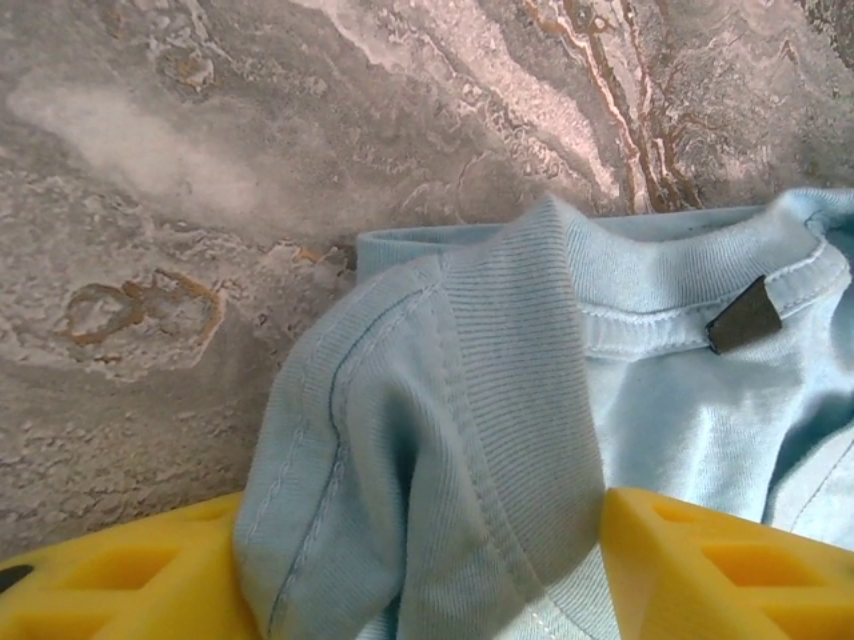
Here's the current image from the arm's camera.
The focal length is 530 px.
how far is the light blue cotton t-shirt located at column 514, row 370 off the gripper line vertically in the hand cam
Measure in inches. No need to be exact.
1 up

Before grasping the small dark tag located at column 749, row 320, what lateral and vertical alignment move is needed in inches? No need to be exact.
3 to the right; 1 up

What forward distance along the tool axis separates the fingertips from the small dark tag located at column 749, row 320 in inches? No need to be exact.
2

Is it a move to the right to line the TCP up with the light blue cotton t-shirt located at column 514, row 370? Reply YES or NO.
YES.

